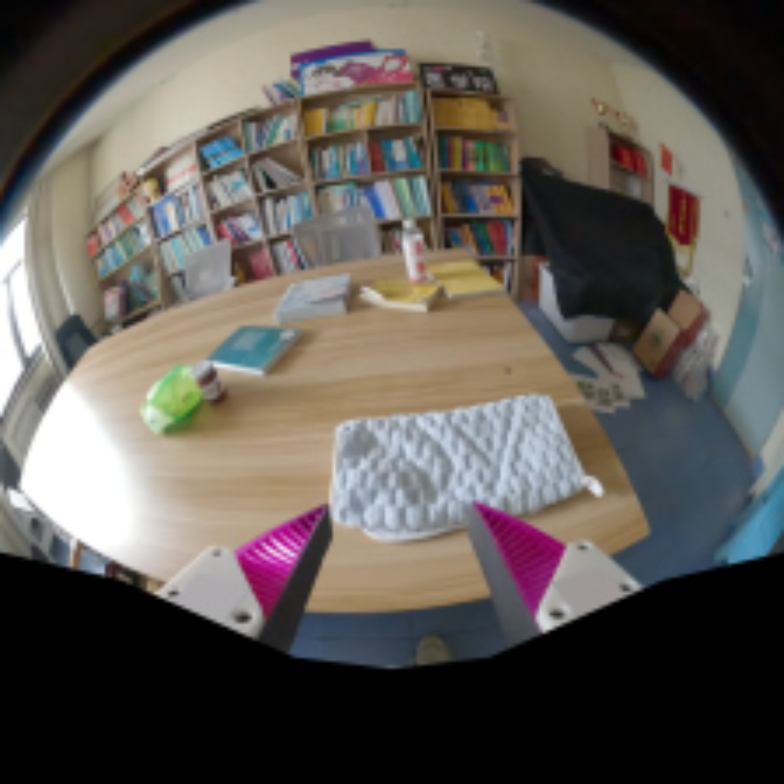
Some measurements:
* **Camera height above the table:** 384 mm
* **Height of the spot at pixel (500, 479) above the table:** 27 mm
